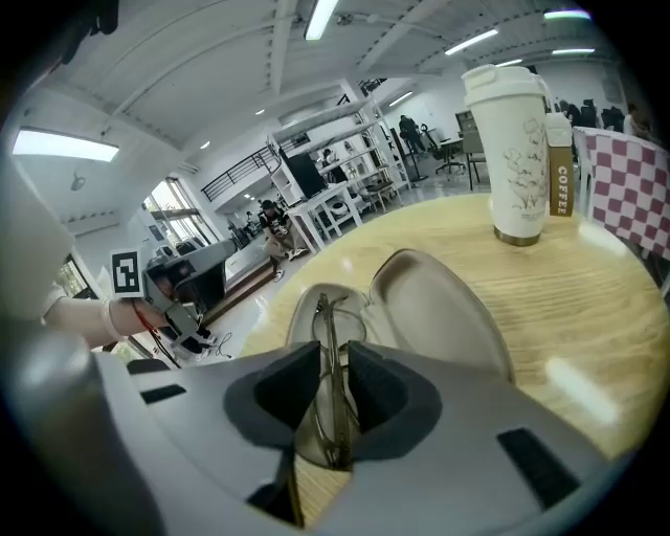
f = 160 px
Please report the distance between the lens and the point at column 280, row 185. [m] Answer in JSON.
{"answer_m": 1.76}
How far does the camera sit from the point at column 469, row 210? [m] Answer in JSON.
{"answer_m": 0.23}
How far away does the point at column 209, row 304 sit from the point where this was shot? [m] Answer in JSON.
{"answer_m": 0.23}
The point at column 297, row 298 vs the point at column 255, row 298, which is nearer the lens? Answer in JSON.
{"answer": "point at column 297, row 298"}
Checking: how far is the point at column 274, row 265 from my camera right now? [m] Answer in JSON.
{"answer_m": 2.68}
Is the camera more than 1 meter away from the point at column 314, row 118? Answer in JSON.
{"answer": true}
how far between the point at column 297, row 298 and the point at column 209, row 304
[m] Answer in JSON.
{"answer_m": 0.16}
